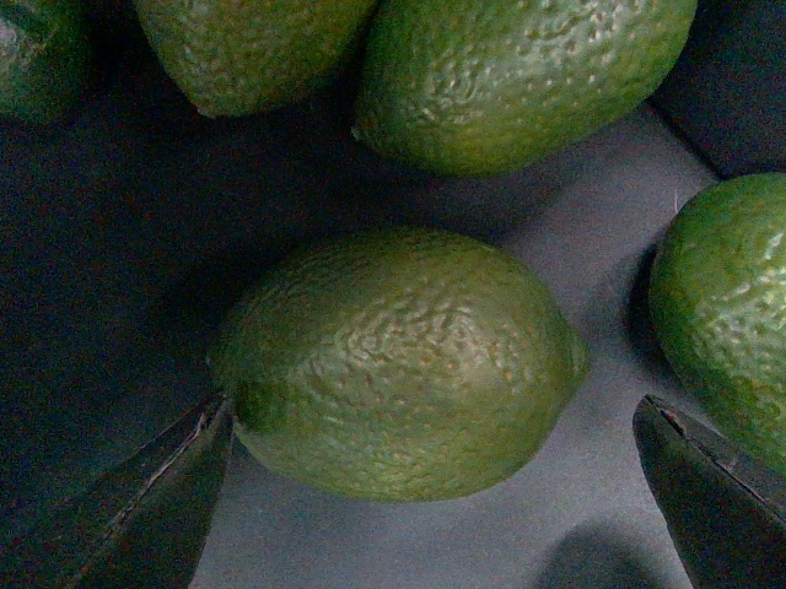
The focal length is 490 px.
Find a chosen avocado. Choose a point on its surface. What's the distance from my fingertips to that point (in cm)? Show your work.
Where the fingertips would meet: pixel (431, 409), depth ≈ 10.0 cm
Chosen avocado: pixel (399, 361), depth ≈ 9.2 cm
Ahead = object depth − fingertip depth = 9.2 − 10.0 = -0.8 cm
Right of the fingertips ≈ -0.7 cm
Down from the fingertips ≈ -1.1 cm
Distance = √(ahead² + right² + down²) = √((-0.8)² + (-0.7)² + (-1.1)²) = 1.5 cm
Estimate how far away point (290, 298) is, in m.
0.103
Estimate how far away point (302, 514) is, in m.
0.147
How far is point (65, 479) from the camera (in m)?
0.157
